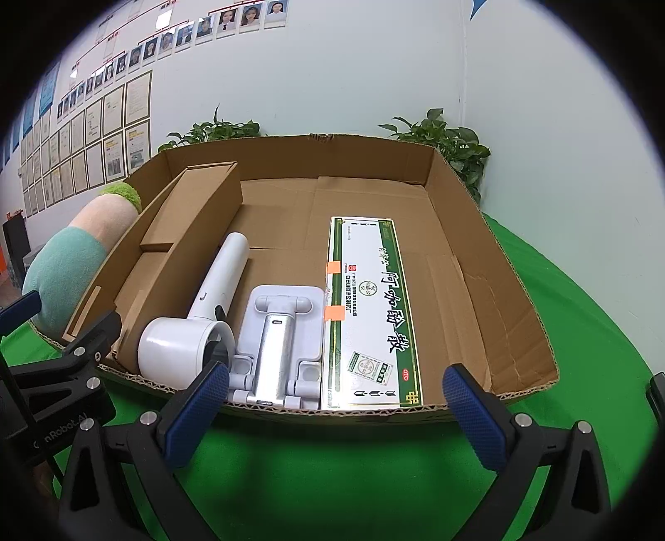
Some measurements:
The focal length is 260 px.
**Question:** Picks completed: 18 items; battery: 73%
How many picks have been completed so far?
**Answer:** 18 items

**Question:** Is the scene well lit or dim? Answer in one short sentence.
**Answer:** The scene is well lit, though the corners of the image are dark.

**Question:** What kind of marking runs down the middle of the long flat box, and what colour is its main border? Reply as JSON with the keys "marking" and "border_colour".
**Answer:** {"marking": "large Chinese characters", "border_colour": "green"}

**Question:** Estimate the distance between the camera and the white phone stand at (283, 332). Measure in meters. Just the number.
**Answer:** 0.159

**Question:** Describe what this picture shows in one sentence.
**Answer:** A robot gripper's dark jaws are in front of an open cardboard box on a green-covered table, with a white hair dryer, a white folding stand and a long printed box inside it.

**Question:** Say whether the green-white medicine box at (370, 307) sits closer to the lens than the point at (476, 313) does. True or false?
**Answer:** True

